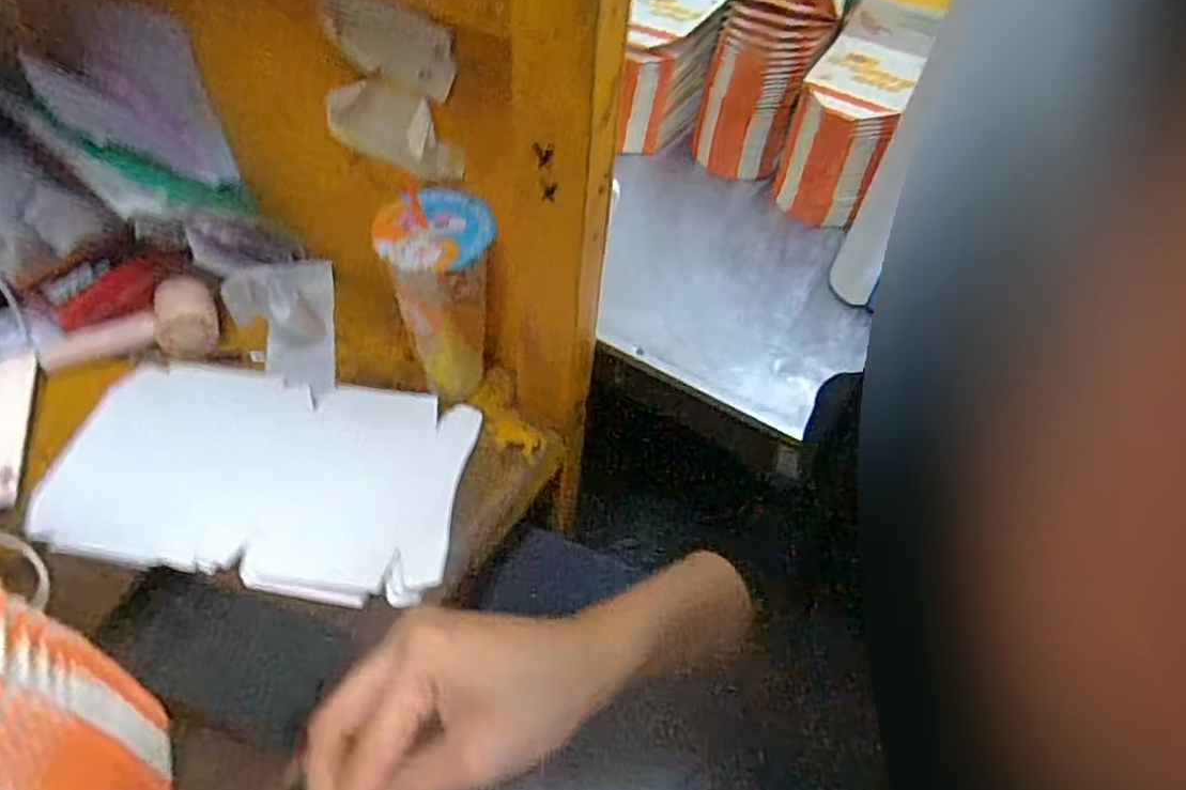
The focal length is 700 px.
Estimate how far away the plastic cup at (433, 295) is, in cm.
56.7
